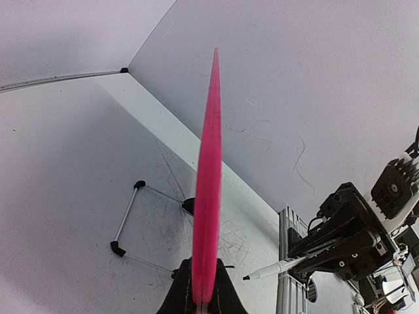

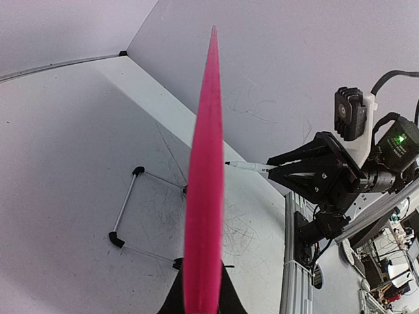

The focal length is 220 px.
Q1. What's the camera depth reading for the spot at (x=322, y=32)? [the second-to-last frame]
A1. roughly 518 mm

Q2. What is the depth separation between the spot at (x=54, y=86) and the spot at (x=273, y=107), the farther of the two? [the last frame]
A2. roughly 255 mm

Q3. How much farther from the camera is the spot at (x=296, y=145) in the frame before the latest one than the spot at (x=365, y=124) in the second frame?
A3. 462 mm

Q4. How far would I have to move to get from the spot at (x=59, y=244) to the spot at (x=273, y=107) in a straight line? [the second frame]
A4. roughly 611 mm

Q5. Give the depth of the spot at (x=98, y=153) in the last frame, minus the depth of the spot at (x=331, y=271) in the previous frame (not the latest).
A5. 166 mm

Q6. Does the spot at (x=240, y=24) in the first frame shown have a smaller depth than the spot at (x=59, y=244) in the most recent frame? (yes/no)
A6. no

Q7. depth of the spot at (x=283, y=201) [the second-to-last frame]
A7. roughly 731 mm

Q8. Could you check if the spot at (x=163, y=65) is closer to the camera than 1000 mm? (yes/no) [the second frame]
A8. yes

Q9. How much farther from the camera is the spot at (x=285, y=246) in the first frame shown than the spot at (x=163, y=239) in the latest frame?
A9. 252 mm

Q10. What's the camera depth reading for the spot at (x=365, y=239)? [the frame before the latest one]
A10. roughly 158 mm

